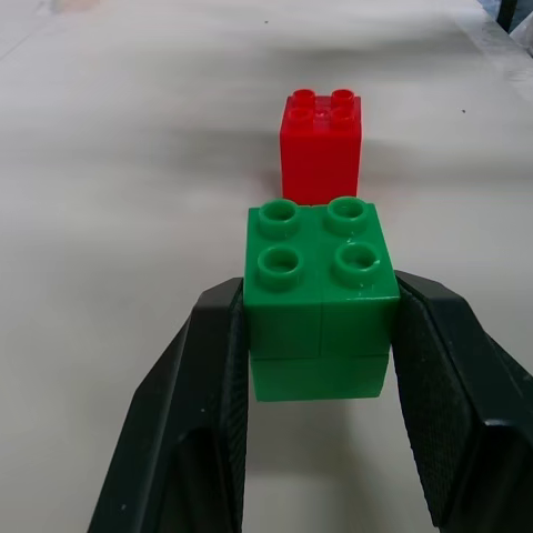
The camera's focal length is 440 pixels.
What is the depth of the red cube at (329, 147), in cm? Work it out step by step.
Actual span ≈ 3.0 cm
Endpoints: (280, 147), (360, 147)
Span in the image = 360 - 280 = 80 px
Depth = focal length * actual span / span in the image = 440 * 3.0 / 80 = 16.5 cm
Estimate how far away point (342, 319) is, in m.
0.088
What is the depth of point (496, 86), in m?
0.272
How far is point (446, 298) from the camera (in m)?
0.076
